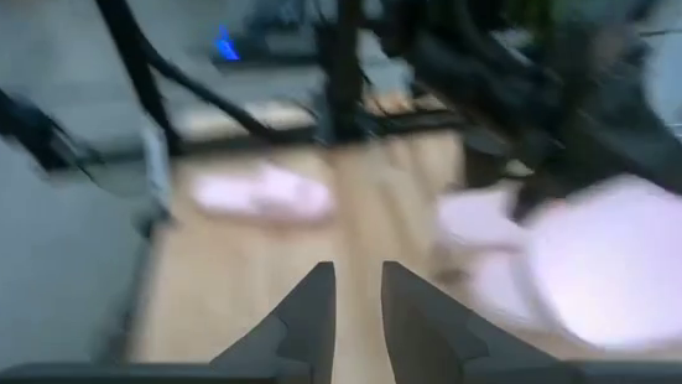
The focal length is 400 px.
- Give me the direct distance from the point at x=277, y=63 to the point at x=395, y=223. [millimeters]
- Roughly 640 millimeters in a straight line.
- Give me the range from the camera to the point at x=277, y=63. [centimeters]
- 111.0 centimeters from the camera.
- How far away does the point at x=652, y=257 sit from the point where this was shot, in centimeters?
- Close to 38.4 centimeters.
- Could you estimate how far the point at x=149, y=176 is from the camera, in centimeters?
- About 80.2 centimeters from the camera.
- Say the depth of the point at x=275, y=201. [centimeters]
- It's about 63.9 centimeters away.
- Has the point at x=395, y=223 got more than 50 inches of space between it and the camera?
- No.
